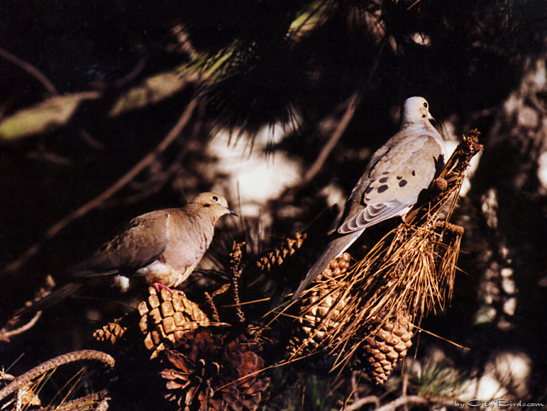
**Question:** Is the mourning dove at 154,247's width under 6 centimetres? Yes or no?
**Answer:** No.

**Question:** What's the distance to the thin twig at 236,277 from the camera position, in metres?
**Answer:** Around 0.513 metres.

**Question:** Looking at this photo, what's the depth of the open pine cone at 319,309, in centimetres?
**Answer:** Around 47.0 centimetres.

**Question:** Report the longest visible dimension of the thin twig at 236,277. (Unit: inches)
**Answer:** Around 3.7 inches.

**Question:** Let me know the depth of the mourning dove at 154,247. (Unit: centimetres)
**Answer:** Around 49.7 centimetres.

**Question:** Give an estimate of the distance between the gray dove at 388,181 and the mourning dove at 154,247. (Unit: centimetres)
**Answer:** Around 27.3 centimetres.

